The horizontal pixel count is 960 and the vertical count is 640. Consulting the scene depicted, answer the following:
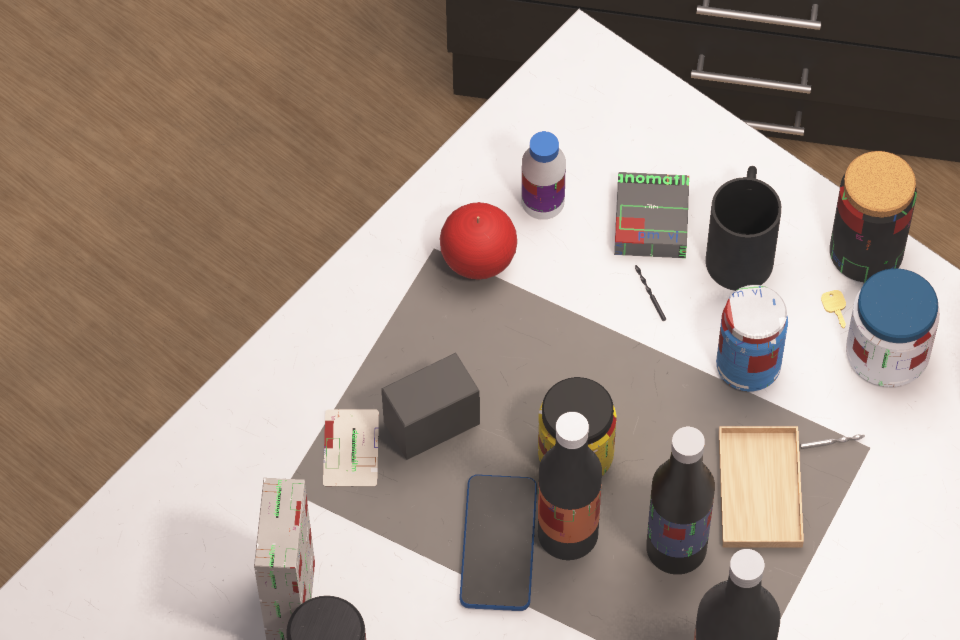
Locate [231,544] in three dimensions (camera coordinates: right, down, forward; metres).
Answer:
(-0.245, 0.222, 3.122)

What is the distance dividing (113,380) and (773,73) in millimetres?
981

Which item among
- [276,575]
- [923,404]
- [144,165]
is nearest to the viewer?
[276,575]

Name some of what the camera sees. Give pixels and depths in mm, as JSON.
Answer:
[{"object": "card", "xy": [350, 448], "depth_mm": 3170}, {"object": "box", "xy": [652, 215], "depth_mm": 3270}]

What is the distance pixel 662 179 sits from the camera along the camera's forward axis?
10.796ft

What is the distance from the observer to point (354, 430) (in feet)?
10.43

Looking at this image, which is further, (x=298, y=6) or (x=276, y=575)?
(x=298, y=6)

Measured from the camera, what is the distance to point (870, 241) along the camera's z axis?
10.438ft

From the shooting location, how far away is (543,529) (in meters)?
3.08

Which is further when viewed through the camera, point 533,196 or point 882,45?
point 882,45

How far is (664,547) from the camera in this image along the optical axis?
3.06 meters

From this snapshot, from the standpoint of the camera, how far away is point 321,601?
297.1cm

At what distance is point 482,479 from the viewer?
3144mm

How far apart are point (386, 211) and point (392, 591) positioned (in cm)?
43.4

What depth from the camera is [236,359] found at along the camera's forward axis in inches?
126.86

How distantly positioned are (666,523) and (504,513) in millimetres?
193

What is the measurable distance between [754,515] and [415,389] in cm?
35.8

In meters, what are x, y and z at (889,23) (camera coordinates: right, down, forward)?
(0.529, -0.383, 4.082)
